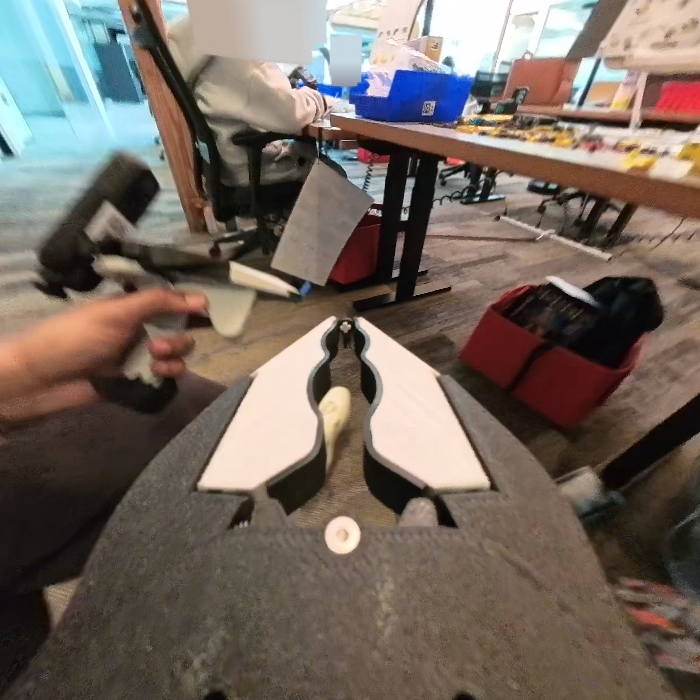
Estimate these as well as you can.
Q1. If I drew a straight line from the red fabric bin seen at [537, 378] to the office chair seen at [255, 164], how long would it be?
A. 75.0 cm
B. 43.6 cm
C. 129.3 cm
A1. C. 129.3 cm

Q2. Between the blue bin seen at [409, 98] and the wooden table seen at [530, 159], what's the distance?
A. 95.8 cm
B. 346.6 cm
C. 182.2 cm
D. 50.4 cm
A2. D. 50.4 cm

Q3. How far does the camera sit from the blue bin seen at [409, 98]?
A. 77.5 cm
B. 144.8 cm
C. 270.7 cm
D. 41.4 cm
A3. A. 77.5 cm

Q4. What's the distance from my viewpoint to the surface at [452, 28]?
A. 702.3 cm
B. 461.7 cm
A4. B. 461.7 cm

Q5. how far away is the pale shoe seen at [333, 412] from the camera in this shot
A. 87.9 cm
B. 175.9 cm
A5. A. 87.9 cm

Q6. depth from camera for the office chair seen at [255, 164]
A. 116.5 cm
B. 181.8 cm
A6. A. 116.5 cm

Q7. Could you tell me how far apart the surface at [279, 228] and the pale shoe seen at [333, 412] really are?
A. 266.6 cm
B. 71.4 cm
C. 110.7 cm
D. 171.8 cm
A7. C. 110.7 cm

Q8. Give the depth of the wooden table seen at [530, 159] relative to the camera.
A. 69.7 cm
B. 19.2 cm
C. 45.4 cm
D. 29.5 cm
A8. C. 45.4 cm

